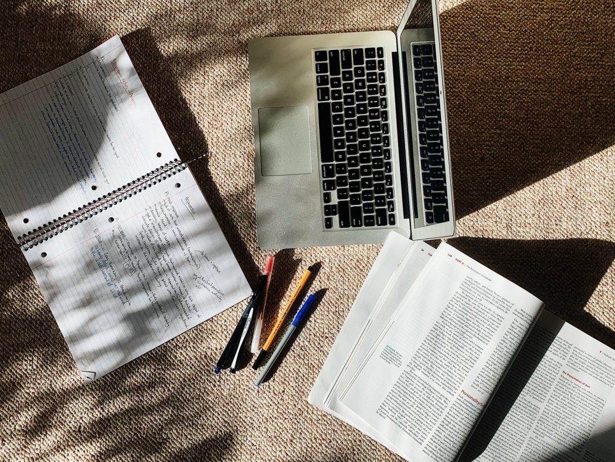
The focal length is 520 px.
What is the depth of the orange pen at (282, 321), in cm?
85.3
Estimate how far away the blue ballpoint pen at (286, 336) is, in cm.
84.6
